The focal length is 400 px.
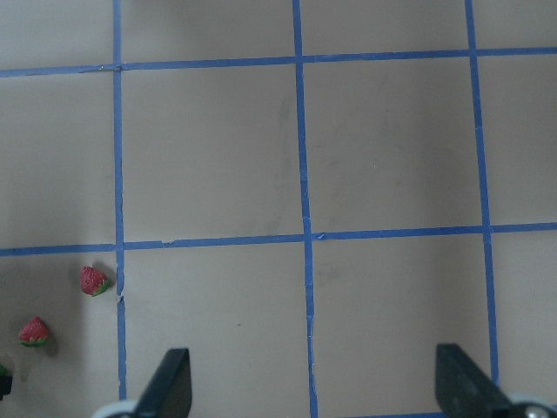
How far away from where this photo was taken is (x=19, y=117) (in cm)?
53.2

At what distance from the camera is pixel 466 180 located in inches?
21.11

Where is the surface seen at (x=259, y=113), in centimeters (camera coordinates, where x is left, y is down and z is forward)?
(2.7, -12.8, 53.7)

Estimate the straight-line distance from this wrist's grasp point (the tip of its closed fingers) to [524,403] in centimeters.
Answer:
7.6

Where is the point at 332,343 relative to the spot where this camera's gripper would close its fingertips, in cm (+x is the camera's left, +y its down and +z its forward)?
(-5.5, 11.5, 36.3)

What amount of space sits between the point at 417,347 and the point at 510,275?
0.509 ft

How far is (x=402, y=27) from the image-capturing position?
54.5 cm

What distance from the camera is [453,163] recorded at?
53.7cm

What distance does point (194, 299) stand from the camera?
52.4cm

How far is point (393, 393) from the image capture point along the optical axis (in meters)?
0.522

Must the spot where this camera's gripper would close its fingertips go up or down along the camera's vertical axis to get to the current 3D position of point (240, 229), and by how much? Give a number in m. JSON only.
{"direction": "up", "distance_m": 0.033}

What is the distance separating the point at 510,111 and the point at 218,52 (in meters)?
0.400

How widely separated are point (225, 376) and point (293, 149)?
308 mm

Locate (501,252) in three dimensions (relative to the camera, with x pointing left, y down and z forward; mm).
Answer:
(-293, 55, 532)

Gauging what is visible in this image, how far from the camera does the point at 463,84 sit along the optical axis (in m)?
0.542

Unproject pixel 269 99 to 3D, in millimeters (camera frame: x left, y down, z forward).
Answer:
(14, -147, 538)

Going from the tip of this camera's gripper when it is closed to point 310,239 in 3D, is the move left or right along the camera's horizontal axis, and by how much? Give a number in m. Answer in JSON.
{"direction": "right", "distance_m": 0.028}

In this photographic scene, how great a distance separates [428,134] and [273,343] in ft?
1.124

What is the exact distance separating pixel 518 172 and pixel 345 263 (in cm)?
26.2

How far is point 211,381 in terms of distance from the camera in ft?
1.704

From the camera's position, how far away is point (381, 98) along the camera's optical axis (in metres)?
0.540

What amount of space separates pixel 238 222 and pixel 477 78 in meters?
0.374
